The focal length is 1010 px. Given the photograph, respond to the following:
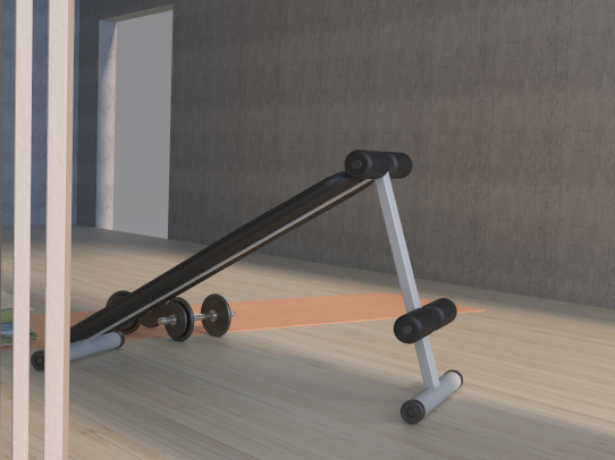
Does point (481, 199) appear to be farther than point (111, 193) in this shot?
No

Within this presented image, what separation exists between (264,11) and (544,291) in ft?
10.7

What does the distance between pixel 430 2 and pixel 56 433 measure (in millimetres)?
5770

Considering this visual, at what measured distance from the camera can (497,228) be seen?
592 centimetres

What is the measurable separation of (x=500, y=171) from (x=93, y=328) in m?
3.27

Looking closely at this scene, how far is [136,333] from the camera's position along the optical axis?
13.1 ft

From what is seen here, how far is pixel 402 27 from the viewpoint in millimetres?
6512

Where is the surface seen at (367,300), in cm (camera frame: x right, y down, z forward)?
(31, 37, 527)

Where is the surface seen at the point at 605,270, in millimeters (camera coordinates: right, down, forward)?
(1527, 211, 5365)

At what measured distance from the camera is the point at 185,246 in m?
8.16

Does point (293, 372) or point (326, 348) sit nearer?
point (293, 372)

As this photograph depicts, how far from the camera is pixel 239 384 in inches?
125

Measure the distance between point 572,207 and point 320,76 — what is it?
2313 mm

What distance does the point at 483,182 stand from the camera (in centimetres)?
600

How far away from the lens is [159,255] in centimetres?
732

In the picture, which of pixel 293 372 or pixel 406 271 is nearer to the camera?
pixel 406 271

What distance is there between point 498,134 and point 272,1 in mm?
2450

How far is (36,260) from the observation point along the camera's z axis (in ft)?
21.9

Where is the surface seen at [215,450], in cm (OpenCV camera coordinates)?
(-23, 54, 244)

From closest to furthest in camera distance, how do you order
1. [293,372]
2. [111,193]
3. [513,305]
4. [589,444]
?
[589,444]
[293,372]
[513,305]
[111,193]

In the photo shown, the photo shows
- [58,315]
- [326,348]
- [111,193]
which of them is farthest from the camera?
[111,193]

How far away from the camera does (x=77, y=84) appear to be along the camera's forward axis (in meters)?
10.2

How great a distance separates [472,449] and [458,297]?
9.95 feet
